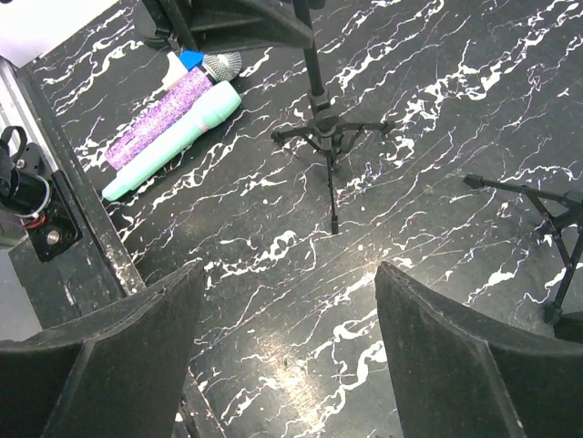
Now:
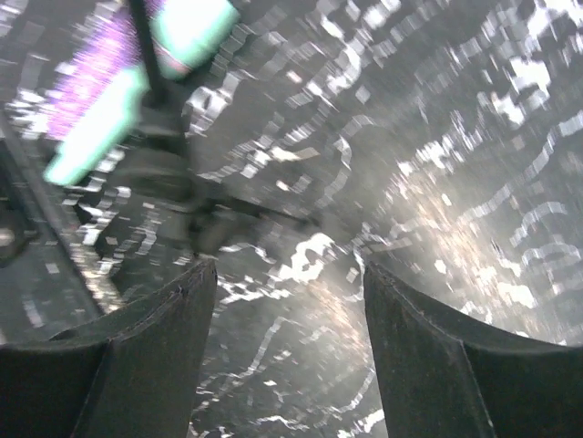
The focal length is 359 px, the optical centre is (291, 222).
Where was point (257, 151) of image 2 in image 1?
[249, 180]
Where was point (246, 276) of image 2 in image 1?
[237, 259]
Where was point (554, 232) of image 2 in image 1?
[421, 224]
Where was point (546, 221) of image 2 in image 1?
[417, 218]
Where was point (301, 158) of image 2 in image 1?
[276, 183]
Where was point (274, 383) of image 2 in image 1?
[254, 331]
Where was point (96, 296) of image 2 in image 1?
[119, 282]
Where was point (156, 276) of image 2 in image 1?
[173, 262]
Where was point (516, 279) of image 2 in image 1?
[403, 252]
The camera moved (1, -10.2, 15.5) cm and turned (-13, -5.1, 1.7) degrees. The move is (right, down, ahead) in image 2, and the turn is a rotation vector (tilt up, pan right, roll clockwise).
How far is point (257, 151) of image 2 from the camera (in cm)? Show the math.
Match in image 1: (249, 180)
Lens distortion: small
Without the rotation = (249, 180) rotated by (13, 5.1, -1.7) degrees = (277, 95)
Parallax in y = 95 − 151 = -56 px
Pixels from centre = 95 − 222 = -127 px
Depth = (focal length × move down − pixels from centre × move ahead) ÷ parallax = (359 × (-10.2) − (-127) × 15.5) ÷ (-56) = (-3661.8 − (-1968.5)) ÷ (-56) = -1693.3 ÷ (-56) = 30.2 cm
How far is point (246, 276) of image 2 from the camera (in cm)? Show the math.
Match in image 1: (237, 259)
Lens distortion: small
Without the rotation = (237, 259) rotated by (13, 5.1, -1.7) degrees = (269, 178)
Parallax in y = 178 − 276 = -98 px
Pixels from centre = 178 − 222 = -44 px
Depth = (focal length × move down − pixels from centre × move ahead) ÷ parallax = (359 × (-10.2) − (-44) × 15.5) ÷ (-98) = (-3661.8 − (-682)) ÷ (-98) = -2979.8 ÷ (-98) = 30.4 cm
